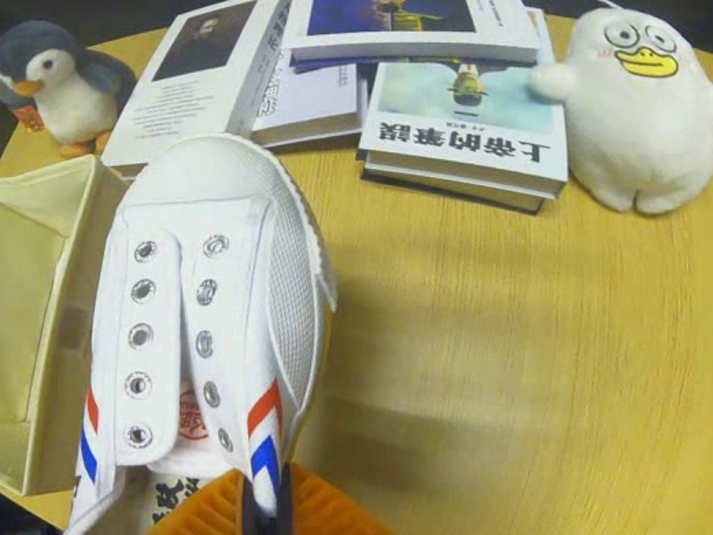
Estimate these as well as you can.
The depth at the open storage box at 2,329 is 0.36 metres.
The estimated depth of the white shoe at 200,329 from the camera is 0.13 metres.
For pixel 283,254 versus pixel 258,93, the deeper object is pixel 258,93.
In this photo, of pixel 598,180 and pixel 30,118, the one closer to the camera is pixel 598,180.
The segment joining the white shoe at 200,329 and the open storage box at 2,329 has a length of 0.40 metres.
